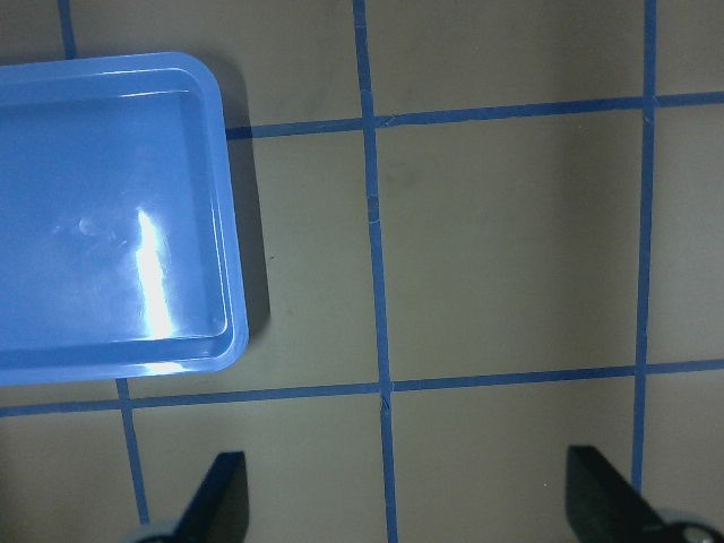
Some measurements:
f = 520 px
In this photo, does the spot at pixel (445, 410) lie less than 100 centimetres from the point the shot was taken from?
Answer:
Yes
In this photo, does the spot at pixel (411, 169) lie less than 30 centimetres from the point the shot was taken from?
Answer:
No
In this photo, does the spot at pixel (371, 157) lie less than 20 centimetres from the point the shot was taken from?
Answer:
No
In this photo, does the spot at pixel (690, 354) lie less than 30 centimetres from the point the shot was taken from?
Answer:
No
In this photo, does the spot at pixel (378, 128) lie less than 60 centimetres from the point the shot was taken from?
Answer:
Yes
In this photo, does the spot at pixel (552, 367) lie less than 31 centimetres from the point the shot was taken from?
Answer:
No
